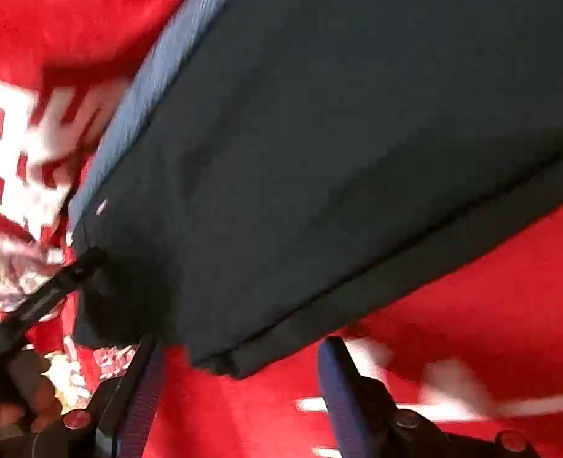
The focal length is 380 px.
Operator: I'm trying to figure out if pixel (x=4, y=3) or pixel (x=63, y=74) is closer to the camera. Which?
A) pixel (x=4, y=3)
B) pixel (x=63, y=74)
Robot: A)
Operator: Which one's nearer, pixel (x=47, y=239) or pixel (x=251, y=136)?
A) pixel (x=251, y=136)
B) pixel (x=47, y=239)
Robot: A)
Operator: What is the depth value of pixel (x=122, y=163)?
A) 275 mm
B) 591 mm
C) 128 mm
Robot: A)
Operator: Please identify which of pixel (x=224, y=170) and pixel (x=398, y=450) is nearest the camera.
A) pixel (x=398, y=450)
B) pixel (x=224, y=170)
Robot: A)
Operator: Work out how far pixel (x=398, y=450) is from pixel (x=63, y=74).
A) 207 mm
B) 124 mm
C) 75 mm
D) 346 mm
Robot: D)
